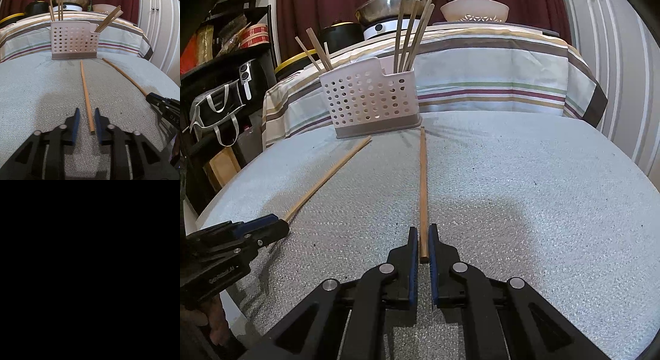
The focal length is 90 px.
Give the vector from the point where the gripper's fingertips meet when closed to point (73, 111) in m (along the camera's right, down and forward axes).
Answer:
(-0.023, 0.000, 0.001)

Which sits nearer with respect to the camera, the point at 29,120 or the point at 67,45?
the point at 29,120

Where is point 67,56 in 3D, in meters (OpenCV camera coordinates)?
(-0.084, -0.123, 0.294)

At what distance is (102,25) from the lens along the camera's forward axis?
242 mm

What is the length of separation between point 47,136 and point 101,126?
5.4 cm

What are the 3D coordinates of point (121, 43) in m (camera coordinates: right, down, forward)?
(0.218, -0.317, 0.495)

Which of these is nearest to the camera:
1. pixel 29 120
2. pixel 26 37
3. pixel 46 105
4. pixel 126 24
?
pixel 29 120

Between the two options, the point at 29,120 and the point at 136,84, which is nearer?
the point at 29,120

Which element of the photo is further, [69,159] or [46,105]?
[46,105]

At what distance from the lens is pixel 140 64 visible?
370mm

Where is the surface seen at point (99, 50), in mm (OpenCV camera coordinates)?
(64, -251, 505)

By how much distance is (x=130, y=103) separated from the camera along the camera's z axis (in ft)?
0.520

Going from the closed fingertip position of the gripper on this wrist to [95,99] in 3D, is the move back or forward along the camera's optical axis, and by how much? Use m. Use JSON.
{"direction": "forward", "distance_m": 0.025}

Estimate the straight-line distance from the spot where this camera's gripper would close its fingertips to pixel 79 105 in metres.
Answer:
0.020

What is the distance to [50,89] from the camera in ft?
0.530

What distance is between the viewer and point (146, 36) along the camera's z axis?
456 mm

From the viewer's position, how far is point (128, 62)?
1.142 feet

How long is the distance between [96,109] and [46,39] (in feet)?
1.609

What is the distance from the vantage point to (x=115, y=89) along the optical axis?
0.187m

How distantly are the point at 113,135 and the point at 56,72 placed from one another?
20.3 centimetres

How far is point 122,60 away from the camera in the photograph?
1.148 ft

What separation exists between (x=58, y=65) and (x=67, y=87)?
0.379 feet

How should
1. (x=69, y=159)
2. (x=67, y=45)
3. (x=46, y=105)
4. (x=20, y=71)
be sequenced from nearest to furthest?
(x=69, y=159) < (x=46, y=105) < (x=20, y=71) < (x=67, y=45)

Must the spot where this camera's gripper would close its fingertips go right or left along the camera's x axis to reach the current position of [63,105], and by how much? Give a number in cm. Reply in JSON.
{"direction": "left", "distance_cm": 4.0}

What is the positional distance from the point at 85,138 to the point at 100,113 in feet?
0.162

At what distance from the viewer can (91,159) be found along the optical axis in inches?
3.09

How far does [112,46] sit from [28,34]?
21.28 inches
